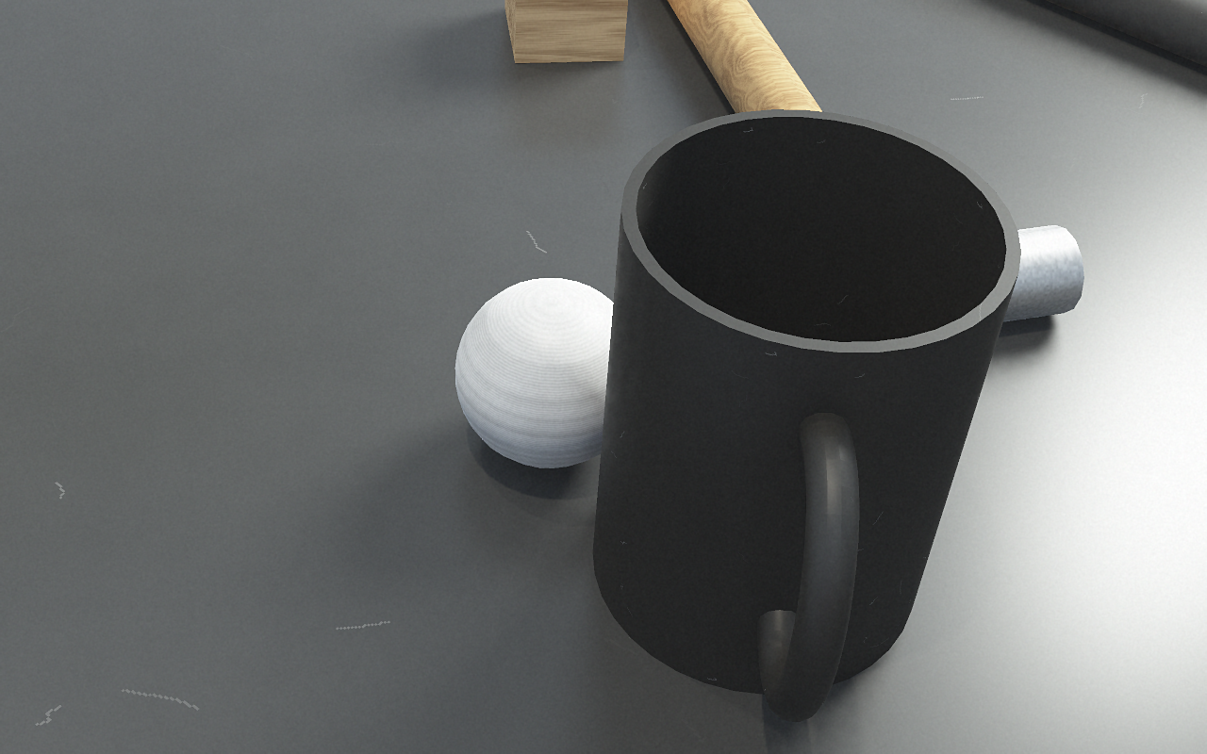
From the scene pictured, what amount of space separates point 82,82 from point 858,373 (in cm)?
34.9

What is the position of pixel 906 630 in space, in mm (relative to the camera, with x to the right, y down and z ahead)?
(74, 62, 368)

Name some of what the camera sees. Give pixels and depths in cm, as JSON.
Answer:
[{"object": "ball", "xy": [537, 371], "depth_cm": 36.7}]

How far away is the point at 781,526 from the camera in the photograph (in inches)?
12.28

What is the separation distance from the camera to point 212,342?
43.0cm

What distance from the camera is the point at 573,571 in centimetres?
37.6

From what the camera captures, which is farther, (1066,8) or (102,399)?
(1066,8)

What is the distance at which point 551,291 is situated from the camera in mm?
378

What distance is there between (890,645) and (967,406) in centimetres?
7.9

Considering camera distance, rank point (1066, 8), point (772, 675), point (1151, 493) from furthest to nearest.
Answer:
point (1066, 8) → point (1151, 493) → point (772, 675)

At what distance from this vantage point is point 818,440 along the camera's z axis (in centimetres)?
28.2

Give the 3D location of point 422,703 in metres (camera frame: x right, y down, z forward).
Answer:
(-0.041, 0.075, 0.344)

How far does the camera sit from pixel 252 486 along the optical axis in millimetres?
390

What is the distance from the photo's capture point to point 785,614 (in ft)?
1.08

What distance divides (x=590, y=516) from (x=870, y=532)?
9.4 centimetres

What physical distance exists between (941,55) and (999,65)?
22 mm

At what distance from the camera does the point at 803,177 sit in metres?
0.35

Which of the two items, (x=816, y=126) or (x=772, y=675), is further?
(x=816, y=126)
